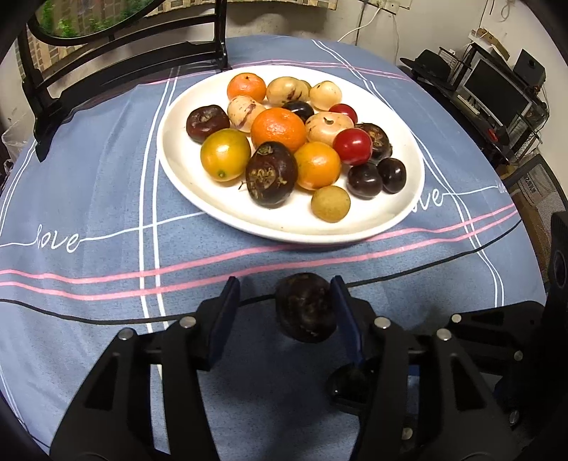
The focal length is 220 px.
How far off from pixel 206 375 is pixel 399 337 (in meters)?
0.11

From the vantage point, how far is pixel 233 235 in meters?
0.15

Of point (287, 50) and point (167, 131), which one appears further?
point (287, 50)

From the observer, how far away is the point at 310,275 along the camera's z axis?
0.13 meters

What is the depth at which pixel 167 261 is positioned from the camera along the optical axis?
0.450 feet

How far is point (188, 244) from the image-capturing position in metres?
0.14

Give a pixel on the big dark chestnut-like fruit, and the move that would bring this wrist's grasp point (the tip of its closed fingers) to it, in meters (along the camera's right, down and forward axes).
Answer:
(306, 306), offset (0.013, 0.010, -0.018)

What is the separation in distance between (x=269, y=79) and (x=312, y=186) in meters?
0.18

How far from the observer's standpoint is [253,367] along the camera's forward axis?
0.373 ft

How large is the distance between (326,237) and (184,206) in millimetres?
110

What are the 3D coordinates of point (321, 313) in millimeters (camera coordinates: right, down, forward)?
(21, 49, 112)

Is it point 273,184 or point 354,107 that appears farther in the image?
point 354,107

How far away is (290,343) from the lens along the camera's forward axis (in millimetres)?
124

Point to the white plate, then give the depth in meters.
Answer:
(177, 167), 0.144 meters

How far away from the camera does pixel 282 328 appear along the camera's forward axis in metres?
0.12

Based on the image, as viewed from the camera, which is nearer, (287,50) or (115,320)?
(115,320)

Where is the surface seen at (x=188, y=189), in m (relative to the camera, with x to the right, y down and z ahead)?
(-0.060, -0.022, 0.127)

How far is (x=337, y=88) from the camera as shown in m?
0.21

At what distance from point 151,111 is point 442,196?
0.37 m
